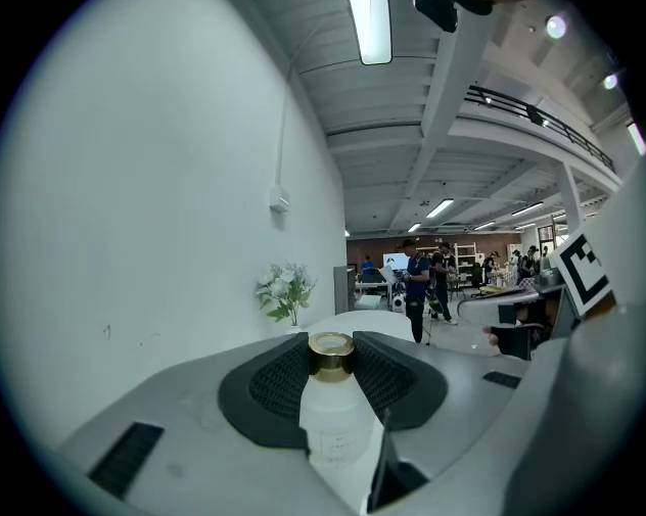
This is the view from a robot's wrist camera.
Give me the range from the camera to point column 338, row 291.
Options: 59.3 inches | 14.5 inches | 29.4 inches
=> 59.3 inches
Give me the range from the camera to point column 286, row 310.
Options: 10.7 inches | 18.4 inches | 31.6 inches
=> 18.4 inches
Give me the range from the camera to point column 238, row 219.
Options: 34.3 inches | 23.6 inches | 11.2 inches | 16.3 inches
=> 16.3 inches
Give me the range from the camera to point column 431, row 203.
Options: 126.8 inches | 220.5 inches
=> 126.8 inches
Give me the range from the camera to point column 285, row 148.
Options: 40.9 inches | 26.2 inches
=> 26.2 inches
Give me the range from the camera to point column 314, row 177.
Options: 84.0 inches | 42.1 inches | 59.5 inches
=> 42.1 inches
